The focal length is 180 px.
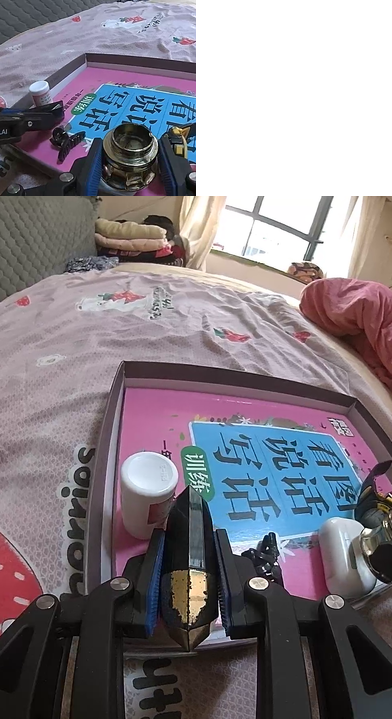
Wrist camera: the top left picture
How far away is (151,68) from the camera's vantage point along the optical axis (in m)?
0.292

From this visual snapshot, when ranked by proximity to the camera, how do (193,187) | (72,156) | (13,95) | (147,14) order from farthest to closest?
(147,14) → (13,95) → (72,156) → (193,187)

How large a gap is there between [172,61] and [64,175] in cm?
25.1

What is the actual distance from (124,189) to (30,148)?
0.132 metres

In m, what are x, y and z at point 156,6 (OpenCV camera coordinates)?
(0.272, -0.450, 0.768)

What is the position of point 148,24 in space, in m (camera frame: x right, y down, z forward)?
(0.165, -0.250, 0.557)

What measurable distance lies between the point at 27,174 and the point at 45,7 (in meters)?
0.829

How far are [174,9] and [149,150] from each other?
2.732 feet

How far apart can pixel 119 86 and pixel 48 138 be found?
13.4 cm

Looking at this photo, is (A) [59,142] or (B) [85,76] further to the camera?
(B) [85,76]

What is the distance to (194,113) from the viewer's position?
20.1 centimetres

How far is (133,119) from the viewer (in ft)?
0.695

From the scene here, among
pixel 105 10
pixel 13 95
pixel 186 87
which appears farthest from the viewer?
pixel 105 10

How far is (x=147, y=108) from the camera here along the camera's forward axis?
224mm

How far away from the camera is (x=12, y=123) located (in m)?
0.128

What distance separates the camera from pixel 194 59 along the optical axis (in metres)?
0.337

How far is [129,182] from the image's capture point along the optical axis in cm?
10.8

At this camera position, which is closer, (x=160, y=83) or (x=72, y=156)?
(x=72, y=156)

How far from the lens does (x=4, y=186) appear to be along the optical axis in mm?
163

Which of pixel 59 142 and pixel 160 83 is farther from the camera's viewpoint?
pixel 160 83

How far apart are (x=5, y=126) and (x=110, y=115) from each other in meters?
0.135

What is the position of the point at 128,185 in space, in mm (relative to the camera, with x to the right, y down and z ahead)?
(18, 59, 109)

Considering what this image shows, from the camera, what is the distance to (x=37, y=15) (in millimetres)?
764
